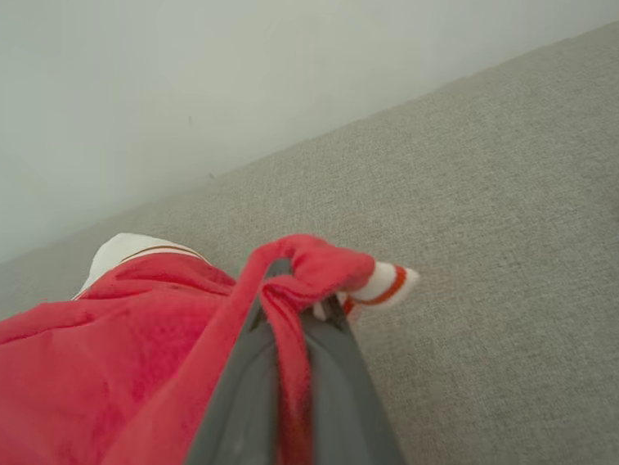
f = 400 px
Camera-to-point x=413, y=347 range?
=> Depth: 7.6 inches.
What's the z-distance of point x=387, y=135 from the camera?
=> 13.2 inches, roughly.
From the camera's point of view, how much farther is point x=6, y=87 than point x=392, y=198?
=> by 8.3 inches
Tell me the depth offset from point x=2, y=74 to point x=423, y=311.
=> -10.6 inches.
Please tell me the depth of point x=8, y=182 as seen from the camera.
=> Close to 22.5 inches.
